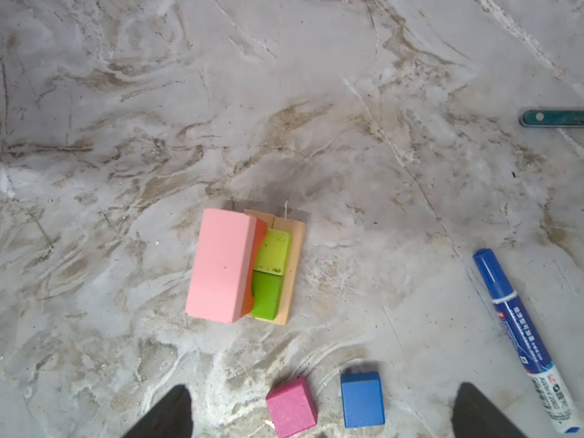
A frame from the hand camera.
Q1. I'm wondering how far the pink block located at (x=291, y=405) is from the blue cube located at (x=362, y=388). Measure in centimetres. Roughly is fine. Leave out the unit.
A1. 5

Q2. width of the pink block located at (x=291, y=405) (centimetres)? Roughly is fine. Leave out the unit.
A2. 3

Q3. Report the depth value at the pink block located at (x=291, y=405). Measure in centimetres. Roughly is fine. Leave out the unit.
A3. 23

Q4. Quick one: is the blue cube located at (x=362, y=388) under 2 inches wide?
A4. Yes

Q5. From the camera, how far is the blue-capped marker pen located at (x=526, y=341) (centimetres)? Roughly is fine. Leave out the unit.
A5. 22

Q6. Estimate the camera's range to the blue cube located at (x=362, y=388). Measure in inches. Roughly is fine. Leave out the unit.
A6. 9

